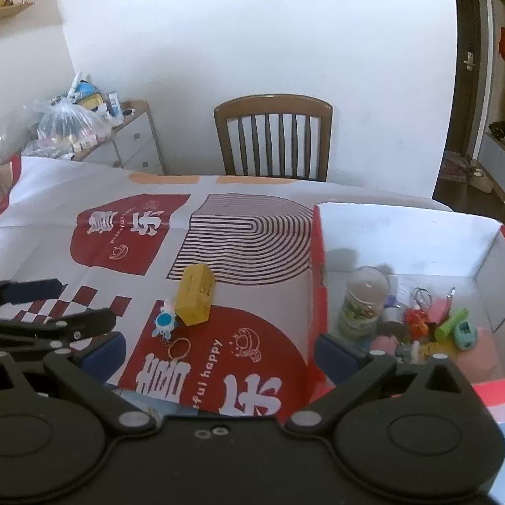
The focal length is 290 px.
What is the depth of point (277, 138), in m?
1.102
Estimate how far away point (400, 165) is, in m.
1.029
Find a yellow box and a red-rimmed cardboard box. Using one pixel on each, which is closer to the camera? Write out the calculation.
Yellow box: at (195, 290), depth ≈ 34.5 cm
Red-rimmed cardboard box: at (439, 249), depth ≈ 31.0 cm
Comparison: 31.0 < 34.5
Closer to the camera: red-rimmed cardboard box
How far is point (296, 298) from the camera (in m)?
0.360
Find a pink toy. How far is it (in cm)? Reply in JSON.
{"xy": [385, 343], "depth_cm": 26.4}
